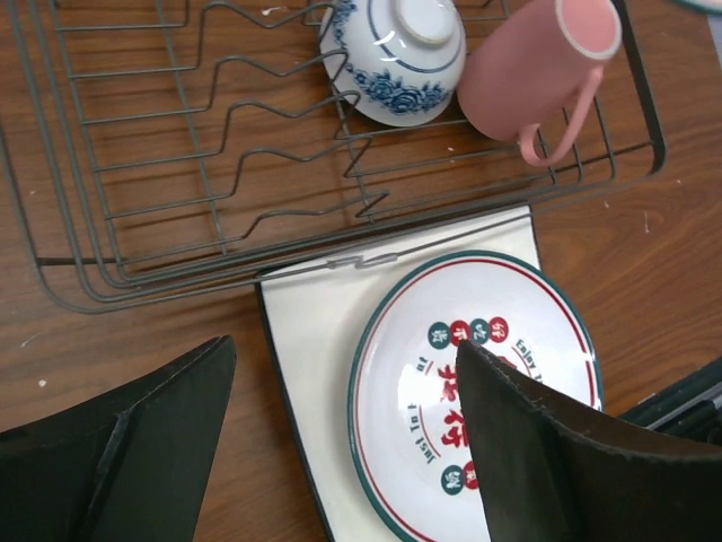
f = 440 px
Give the 3D coordinates of the pink mug relative to the camera origin, in mm, with the axis convention x right, y down, z forward.
Answer:
[122, -149, 296]
